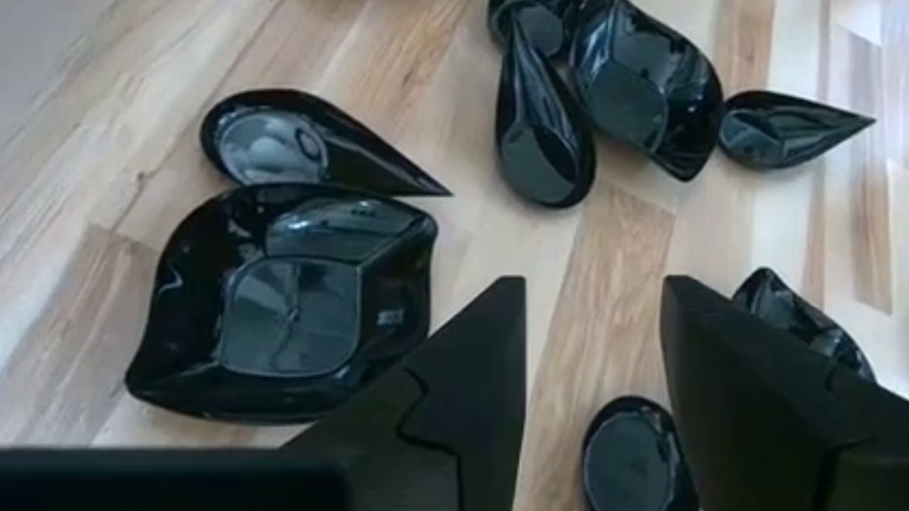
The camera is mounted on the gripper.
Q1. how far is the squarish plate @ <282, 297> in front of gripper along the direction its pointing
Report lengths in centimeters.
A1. 10.6

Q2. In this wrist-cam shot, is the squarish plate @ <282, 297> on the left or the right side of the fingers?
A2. left

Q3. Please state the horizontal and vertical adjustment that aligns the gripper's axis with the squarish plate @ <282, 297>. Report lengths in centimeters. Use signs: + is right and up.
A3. (-9.3, -5.6)

